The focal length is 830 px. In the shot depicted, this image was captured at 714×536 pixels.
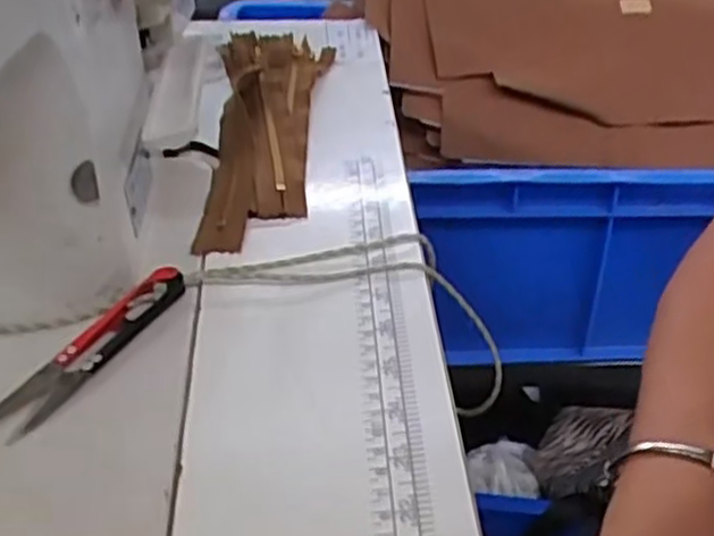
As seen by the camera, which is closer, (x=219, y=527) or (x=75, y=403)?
(x=219, y=527)

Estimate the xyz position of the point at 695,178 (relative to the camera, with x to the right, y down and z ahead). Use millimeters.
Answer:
(260, -69, 619)

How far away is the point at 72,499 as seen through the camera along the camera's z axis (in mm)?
323

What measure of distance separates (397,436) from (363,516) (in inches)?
1.59

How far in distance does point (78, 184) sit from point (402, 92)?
0.35 meters

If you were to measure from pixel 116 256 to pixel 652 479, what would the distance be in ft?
0.84

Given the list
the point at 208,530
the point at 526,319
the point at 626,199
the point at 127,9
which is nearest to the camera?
the point at 208,530

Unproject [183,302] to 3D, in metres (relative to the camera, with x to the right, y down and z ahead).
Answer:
(-0.081, 0.016, 0.404)

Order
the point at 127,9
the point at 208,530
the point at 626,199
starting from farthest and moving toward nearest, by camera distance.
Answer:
the point at 626,199 > the point at 127,9 > the point at 208,530

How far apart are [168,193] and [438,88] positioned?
277 mm

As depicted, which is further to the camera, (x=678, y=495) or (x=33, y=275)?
(x=33, y=275)

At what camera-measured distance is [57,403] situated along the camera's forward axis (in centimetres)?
35.7

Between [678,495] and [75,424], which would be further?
[75,424]

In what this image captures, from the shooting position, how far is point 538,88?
2.224 ft

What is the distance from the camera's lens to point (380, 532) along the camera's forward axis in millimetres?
306

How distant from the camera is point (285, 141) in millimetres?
512

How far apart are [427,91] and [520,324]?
21.9 cm

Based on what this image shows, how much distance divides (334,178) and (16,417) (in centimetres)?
23.1

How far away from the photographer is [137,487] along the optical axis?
1.071 feet

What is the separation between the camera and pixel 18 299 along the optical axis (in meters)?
0.38

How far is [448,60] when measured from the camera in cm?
64.5

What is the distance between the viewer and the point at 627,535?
12.16 inches

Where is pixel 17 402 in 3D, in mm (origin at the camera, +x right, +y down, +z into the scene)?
(-137, 55, 356)
